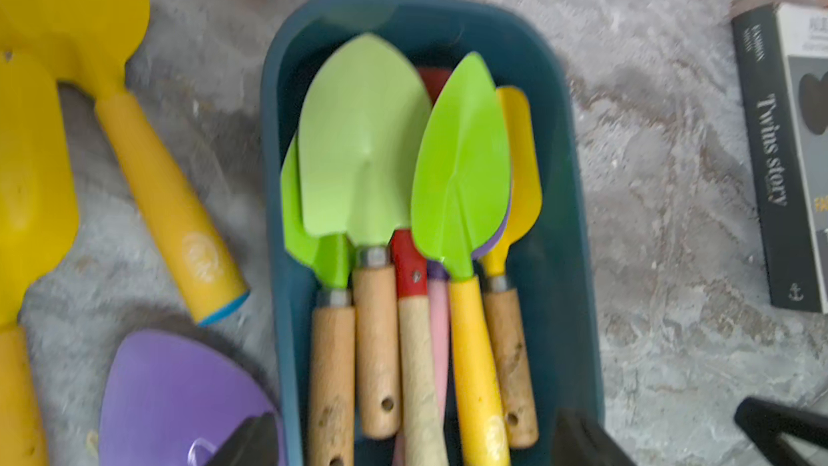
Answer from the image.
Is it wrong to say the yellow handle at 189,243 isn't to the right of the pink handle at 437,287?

no

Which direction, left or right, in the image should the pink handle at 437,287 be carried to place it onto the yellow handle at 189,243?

left

